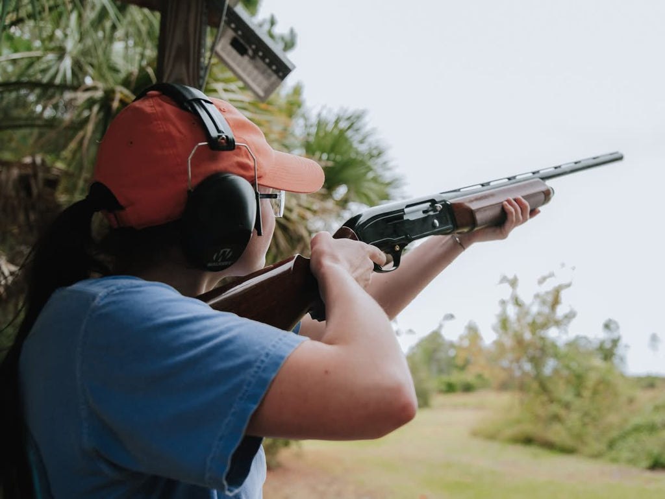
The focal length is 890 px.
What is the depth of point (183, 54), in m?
1.832
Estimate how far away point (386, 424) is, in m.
0.852
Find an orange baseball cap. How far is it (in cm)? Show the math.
Pixel: (166, 153)
Edges: (96, 161), (313, 161)
Size in the image = 313 - 96 = 217 px
True size ≈ 24.3 cm
Distance from the camera = focal length · true size / size in the image = 890 · 24.3 / 217 = 99.7 cm
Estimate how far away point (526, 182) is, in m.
1.692
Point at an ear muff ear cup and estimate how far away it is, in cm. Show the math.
Pixel: (218, 221)
Edges: (202, 269), (232, 174)
Size in the image = √((232 - 202)² + (269 - 174)²) = 100 px
True size ≈ 11.0 cm
Distance from the camera = focal length · true size / size in the image = 890 · 11.0 / 100 = 97.9 cm
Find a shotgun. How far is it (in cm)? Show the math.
Pixel: (386, 239)
Edges: (217, 308), (615, 152)
Size in the image = √((615 - 217)² + (308 - 152)²) = 427 px
True size ≈ 65.5 cm
Distance from the camera = focal length · true size / size in the image = 890 · 65.5 / 427 = 136.5 cm
